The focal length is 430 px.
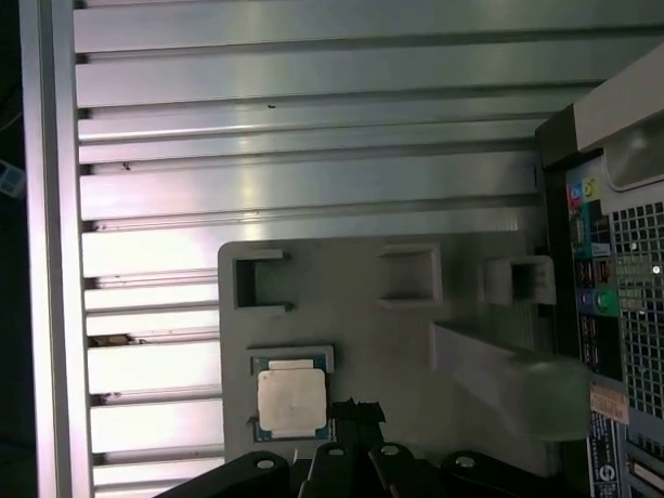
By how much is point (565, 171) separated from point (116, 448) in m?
0.357

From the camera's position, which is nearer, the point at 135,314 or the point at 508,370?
the point at 508,370

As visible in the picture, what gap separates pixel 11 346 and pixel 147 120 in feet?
3.563

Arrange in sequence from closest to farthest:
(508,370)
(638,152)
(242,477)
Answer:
(242,477) < (508,370) < (638,152)

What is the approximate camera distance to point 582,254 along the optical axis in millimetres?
274

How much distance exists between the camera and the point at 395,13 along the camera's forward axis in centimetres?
30.9

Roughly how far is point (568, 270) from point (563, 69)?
0.146 metres

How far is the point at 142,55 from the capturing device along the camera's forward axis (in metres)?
0.305

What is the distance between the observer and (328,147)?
0.992 feet

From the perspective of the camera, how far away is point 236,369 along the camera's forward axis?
28.4 centimetres

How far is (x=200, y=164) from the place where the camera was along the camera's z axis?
300 millimetres

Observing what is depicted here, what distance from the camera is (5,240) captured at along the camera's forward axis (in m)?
1.081

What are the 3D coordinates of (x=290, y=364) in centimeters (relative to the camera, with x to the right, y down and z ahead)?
(-2.6, 7.4, 27.3)

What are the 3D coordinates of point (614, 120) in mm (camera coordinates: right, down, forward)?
(145, -66, 219)

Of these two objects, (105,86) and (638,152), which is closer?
(638,152)

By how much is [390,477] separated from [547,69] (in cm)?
31.4

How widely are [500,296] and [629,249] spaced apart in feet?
0.239

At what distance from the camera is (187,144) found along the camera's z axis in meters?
0.300

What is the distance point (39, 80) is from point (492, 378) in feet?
1.126

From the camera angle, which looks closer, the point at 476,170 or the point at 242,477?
the point at 242,477

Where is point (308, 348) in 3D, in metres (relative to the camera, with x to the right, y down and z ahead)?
(-0.015, 0.064, 0.275)

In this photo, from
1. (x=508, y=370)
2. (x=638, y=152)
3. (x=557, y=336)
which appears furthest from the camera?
(x=557, y=336)

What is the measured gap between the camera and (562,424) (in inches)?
5.93
